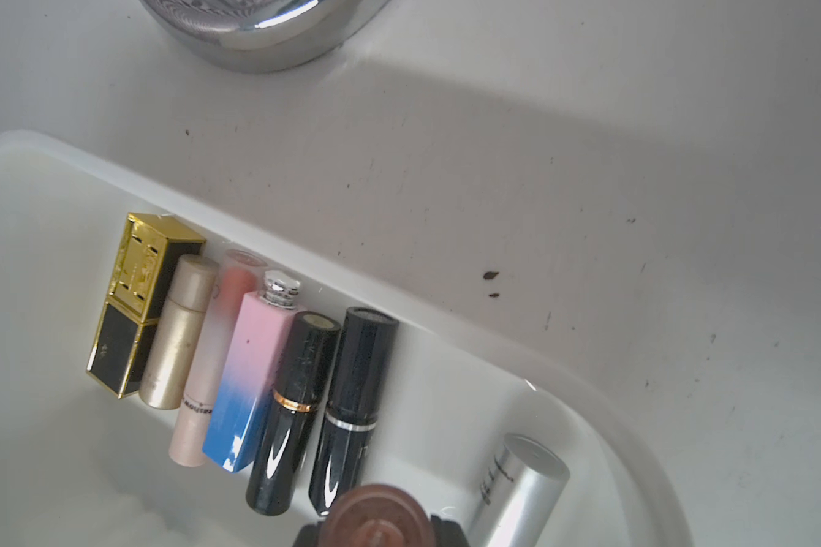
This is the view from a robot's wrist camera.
### Roughly how long would you say the lipstick seen at (301, 381) is?
[A] 15 centimetres [B] 9 centimetres
B

### i wonder if the lipstick seen at (301, 381) is wider than 5 centimetres
[A] No [B] Yes
A

